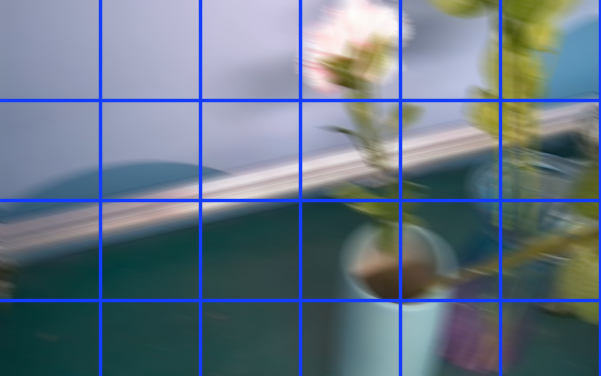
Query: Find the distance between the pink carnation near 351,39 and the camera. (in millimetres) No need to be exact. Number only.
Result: 257
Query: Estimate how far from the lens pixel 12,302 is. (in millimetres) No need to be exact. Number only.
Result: 513
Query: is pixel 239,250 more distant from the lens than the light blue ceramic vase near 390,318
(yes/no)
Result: yes
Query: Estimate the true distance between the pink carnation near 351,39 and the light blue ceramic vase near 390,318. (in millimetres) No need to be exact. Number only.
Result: 186
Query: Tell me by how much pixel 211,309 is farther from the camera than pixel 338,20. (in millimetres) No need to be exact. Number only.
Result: 222
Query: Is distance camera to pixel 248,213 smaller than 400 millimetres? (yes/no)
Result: no
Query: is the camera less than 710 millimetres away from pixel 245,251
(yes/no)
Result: yes
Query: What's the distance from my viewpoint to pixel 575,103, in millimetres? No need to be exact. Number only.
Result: 554
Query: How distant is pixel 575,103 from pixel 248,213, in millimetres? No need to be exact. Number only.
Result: 517
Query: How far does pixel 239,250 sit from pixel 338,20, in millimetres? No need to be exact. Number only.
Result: 352
